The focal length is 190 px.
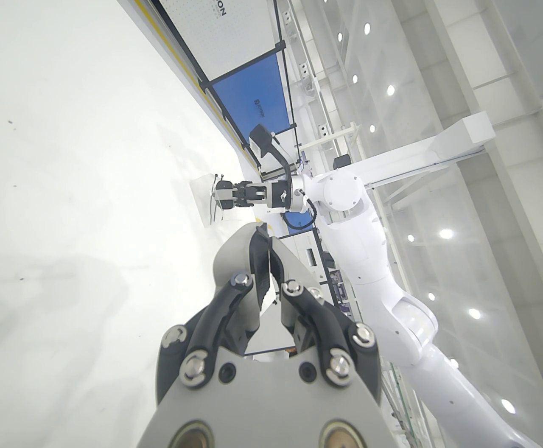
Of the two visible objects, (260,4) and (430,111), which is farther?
(430,111)

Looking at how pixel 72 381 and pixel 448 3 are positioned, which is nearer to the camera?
pixel 72 381

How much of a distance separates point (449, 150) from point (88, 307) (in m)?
3.609

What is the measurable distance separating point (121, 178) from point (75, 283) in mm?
118

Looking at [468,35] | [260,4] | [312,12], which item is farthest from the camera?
[312,12]

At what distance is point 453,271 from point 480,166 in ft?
5.808

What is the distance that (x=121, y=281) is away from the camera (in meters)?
0.183

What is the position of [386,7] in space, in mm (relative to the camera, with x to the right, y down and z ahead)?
(2026, -3722, 3197)

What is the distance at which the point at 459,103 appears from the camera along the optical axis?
106.89 inches

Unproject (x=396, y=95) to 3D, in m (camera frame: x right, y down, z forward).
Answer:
(2.350, -2.406, 3.427)

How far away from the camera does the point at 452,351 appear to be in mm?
3605

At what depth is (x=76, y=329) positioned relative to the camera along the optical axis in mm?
142

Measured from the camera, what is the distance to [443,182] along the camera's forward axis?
3114 millimetres

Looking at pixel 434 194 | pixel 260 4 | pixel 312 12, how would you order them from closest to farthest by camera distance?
1. pixel 260 4
2. pixel 434 194
3. pixel 312 12

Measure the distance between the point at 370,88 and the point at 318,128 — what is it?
3.899 ft

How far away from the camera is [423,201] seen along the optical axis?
357.4 cm

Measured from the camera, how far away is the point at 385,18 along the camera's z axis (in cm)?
325.3

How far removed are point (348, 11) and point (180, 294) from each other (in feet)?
19.618

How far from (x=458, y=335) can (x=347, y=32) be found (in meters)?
6.417

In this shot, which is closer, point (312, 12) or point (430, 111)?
point (430, 111)

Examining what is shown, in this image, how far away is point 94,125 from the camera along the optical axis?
197 millimetres

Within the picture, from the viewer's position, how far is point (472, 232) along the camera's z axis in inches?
112.59

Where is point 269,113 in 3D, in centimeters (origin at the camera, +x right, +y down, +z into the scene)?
(4.1, -130.0, 214.2)
